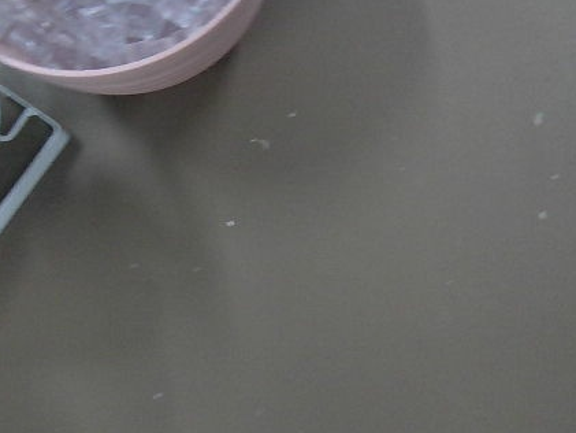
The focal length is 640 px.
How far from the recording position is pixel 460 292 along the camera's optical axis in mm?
361

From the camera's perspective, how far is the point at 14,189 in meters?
0.396

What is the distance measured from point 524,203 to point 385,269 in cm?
8.8

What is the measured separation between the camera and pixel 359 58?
15.66 inches

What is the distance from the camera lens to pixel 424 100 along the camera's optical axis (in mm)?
387

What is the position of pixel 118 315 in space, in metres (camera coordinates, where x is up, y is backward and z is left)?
(-0.059, -0.377, 0.100)

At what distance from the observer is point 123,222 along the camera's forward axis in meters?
0.389

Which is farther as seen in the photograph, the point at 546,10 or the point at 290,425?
the point at 546,10

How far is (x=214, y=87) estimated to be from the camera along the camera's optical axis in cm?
40.3

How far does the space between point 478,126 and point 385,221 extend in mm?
80

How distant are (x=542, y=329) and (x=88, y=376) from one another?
257mm

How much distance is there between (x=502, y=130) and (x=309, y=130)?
0.114 m

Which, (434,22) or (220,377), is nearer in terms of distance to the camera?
(220,377)

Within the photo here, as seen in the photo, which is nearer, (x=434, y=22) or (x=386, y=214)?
(x=386, y=214)

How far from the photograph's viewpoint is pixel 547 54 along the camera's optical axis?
1.267ft

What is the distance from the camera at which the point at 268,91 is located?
39.9 cm

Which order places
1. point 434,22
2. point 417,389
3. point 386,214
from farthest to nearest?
1. point 434,22
2. point 386,214
3. point 417,389

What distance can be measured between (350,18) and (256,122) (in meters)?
0.091

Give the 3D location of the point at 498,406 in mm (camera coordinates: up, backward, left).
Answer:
(-101, -346, -113)

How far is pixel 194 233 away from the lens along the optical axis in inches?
15.07

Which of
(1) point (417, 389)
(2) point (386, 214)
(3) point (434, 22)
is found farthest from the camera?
(3) point (434, 22)

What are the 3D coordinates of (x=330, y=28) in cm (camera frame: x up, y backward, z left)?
(12.0, -40.4, -2.7)

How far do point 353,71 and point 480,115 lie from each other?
3.20 inches
